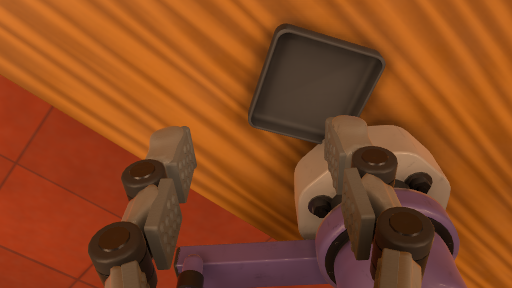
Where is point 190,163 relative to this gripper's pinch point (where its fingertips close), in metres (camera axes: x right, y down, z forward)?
(-0.024, 0.001, 0.006)

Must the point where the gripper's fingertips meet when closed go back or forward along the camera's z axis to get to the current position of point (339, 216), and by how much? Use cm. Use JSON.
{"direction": "forward", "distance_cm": 19.0}

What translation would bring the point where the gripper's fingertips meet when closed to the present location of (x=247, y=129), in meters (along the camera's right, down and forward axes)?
(-0.010, -0.020, 0.265)

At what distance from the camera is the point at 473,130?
15.67 inches

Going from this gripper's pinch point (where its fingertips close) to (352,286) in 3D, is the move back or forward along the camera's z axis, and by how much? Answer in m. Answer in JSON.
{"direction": "forward", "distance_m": 0.162}

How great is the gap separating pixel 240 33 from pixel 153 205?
26.1cm

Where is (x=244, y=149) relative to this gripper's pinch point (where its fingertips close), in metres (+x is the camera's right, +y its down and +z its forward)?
(-0.013, 0.000, 0.280)

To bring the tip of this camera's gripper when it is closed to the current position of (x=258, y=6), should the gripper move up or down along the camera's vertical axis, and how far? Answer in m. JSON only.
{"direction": "up", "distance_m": 0.121}

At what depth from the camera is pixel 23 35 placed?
339 mm

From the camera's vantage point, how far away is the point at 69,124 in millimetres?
1307

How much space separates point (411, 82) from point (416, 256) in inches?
12.25

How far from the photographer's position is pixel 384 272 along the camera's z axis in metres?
0.082

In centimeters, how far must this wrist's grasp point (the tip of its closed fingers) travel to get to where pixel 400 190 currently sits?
22.3

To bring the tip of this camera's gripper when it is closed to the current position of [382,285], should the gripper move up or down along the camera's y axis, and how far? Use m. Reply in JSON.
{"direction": "down", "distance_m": 0.023}

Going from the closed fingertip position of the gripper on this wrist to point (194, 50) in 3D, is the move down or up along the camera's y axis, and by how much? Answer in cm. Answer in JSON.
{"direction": "up", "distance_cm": 8.9}

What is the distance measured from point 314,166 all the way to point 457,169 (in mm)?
176

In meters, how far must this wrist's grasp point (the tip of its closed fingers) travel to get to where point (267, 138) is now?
0.272

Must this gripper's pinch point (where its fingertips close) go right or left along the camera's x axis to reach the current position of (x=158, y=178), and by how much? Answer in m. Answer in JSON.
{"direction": "left", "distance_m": 0.029}

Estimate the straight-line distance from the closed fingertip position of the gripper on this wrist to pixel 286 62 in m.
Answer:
0.236

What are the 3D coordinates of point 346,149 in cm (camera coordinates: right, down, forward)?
(2.7, 0.2, 11.7)
